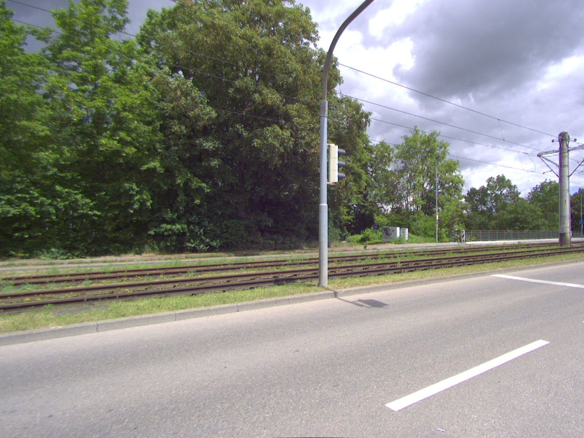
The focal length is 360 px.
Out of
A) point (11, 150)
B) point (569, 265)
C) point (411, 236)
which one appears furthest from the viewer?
point (411, 236)

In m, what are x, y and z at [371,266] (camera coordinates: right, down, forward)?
(2.85, 1.64, 12.78)

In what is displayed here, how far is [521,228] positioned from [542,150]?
3086cm

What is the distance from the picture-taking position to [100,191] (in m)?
19.3

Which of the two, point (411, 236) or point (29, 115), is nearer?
point (29, 115)

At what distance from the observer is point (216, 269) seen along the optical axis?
11563mm

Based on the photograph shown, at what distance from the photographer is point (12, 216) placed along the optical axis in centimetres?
1967

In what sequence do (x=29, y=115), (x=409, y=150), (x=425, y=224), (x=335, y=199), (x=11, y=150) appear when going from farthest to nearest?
(x=409, y=150) → (x=425, y=224) → (x=335, y=199) → (x=11, y=150) → (x=29, y=115)

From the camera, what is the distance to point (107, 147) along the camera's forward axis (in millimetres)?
17382

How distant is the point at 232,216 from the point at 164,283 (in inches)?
580

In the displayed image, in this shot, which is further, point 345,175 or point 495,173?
point 495,173

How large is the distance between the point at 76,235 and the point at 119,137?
5.25 m

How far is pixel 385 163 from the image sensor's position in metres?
47.2

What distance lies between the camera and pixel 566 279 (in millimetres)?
8931

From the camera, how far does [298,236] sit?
27.4 m

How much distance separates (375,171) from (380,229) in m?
13.3

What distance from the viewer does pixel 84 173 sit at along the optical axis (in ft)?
73.8

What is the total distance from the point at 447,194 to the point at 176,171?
2931 cm

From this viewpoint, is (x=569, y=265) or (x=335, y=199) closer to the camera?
(x=569, y=265)

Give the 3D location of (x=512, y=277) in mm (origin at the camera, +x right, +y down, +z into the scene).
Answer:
(5874, 1509, 9212)

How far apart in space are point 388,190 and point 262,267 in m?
30.9

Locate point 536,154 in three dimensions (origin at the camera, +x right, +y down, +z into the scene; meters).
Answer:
(19.97, -5.03, 28.14)

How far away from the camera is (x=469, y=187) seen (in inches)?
2774
